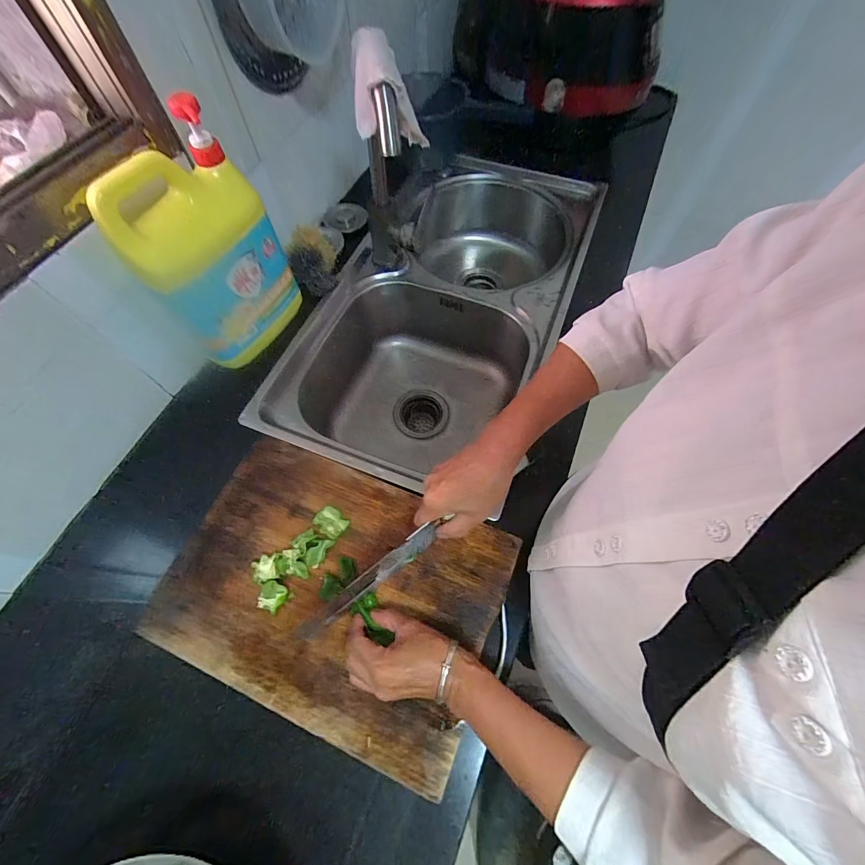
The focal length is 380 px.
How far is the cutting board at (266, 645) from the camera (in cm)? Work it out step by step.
Edge pixels: (152, 594), (458, 749)
True size ≈ 40.2 cm
Size in the image = √((458 − 152)² + (749 − 594)²) = 343 px
Distance from the camera = focal length × true size / size in the image = 380 × 40.2 / 343 = 44.5 cm
